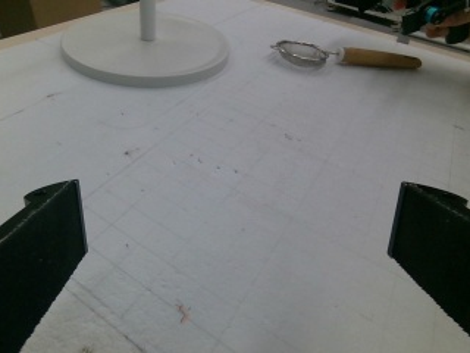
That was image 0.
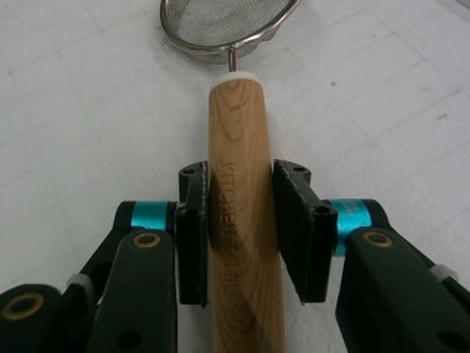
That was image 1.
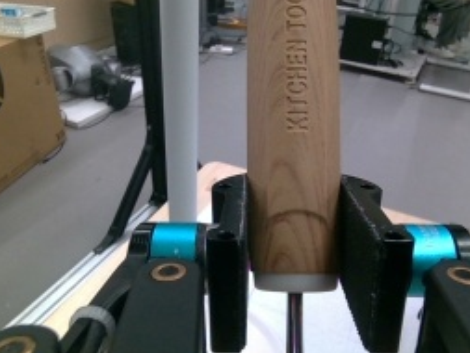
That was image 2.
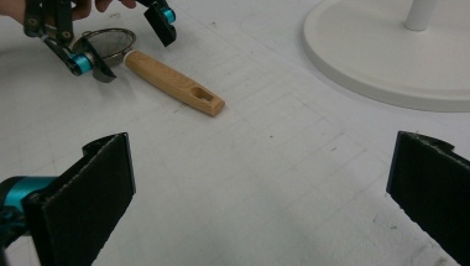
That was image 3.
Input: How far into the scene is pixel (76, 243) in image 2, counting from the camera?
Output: It's about 1435 mm away.
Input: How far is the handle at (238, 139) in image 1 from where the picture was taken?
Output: It's about 93 mm away.
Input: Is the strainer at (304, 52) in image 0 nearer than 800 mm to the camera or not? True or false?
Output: true
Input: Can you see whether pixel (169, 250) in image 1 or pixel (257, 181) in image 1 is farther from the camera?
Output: Pixel (257, 181) in image 1 is farther.
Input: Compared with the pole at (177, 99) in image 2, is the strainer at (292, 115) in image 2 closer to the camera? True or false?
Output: true
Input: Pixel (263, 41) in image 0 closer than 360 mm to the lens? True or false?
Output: false
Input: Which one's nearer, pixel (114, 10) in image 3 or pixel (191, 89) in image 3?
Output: Pixel (191, 89) in image 3, I think.
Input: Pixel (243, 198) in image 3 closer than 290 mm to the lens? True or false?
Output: true
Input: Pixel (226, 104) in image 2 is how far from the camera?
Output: Around 2524 mm.
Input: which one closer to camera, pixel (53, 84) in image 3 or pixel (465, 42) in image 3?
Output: It looks like pixel (465, 42) in image 3 is nearer.
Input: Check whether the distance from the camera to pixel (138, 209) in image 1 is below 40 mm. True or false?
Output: false
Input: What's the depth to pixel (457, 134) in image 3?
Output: Approximately 183 mm.
